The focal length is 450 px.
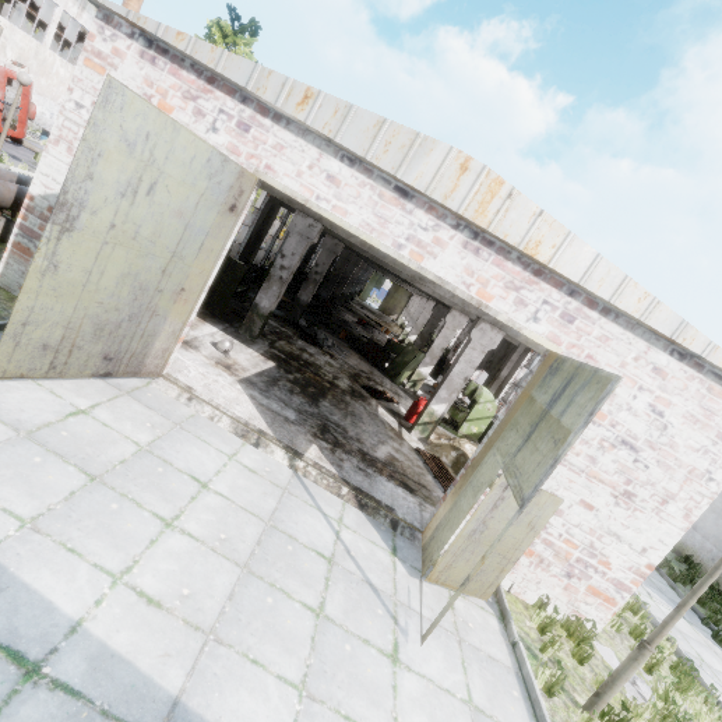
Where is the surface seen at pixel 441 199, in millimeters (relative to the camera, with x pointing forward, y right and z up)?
(6870, 1213, 2463)

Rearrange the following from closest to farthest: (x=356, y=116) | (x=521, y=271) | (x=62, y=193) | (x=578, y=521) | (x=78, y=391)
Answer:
(x=62, y=193) → (x=78, y=391) → (x=356, y=116) → (x=521, y=271) → (x=578, y=521)

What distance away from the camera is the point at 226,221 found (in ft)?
23.4

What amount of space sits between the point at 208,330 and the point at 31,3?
55770 mm

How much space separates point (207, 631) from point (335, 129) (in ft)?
22.0

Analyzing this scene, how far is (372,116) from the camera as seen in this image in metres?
6.73

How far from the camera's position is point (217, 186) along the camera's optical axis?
6569mm

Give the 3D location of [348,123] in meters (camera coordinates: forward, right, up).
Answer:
(6.77, -0.20, 3.59)

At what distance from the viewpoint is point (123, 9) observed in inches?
263

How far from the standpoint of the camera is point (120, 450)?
5674mm

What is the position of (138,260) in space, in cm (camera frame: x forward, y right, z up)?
(614, -314, 142)

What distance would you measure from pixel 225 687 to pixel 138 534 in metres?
1.79

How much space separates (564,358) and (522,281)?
4.73 feet

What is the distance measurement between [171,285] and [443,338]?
13596 mm

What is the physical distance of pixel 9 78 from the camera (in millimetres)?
20450

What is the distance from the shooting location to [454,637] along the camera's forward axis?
20.0 feet

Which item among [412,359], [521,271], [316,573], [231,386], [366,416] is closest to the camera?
[316,573]

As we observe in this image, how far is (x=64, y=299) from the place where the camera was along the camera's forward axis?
5.54 metres

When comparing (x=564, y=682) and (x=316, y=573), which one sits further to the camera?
(x=564, y=682)

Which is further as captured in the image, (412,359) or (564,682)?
(412,359)

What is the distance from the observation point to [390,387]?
17.9 meters

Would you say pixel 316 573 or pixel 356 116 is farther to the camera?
pixel 356 116

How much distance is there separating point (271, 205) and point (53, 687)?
1777cm
